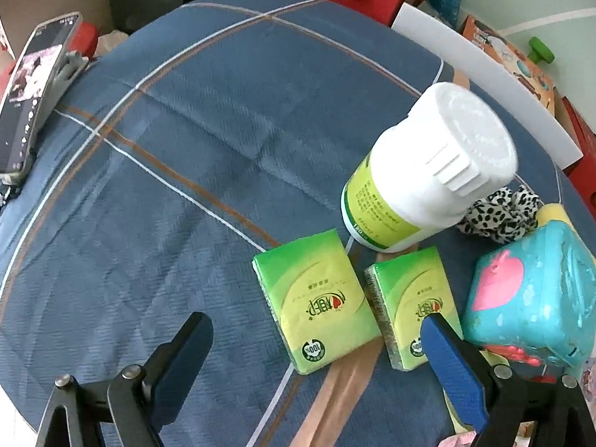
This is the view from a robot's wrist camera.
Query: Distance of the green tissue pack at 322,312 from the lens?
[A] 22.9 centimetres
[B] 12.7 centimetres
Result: [B] 12.7 centimetres
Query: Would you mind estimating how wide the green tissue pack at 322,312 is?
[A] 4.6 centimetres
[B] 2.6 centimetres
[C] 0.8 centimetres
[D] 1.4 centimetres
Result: [A] 4.6 centimetres
